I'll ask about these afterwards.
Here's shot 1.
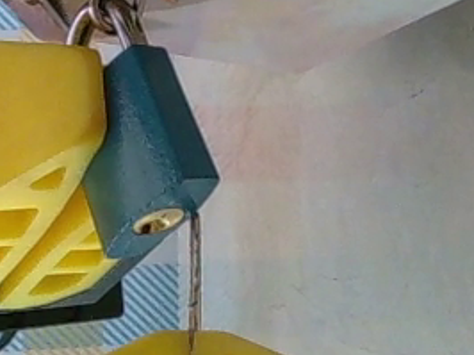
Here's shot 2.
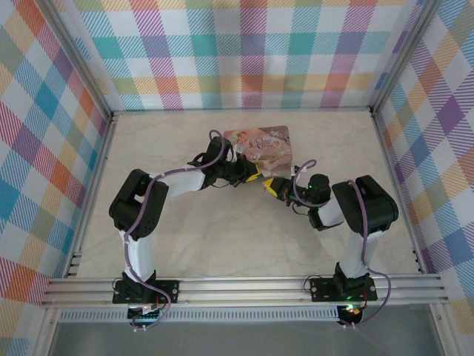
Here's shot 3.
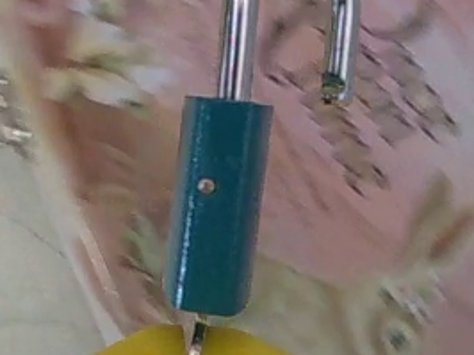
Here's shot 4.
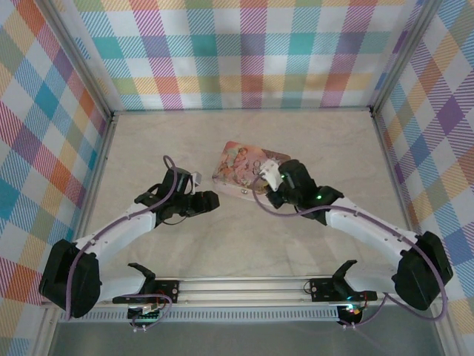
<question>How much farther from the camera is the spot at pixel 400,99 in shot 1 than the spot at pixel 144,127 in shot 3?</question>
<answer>54 mm</answer>
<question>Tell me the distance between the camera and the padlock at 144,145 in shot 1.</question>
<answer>98 mm</answer>
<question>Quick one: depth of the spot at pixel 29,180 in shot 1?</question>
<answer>105 mm</answer>
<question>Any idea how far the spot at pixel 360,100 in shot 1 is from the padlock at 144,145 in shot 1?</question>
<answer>176 mm</answer>
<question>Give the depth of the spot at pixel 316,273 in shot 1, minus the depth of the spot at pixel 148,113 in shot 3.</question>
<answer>138 mm</answer>
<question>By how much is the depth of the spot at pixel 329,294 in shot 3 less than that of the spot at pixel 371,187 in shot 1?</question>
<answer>80 mm</answer>
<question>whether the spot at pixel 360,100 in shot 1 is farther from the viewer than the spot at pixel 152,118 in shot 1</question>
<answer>yes</answer>
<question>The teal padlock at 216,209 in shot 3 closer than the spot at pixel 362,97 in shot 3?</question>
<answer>yes</answer>
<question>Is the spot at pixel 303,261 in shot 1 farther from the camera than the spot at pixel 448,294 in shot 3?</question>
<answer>yes</answer>
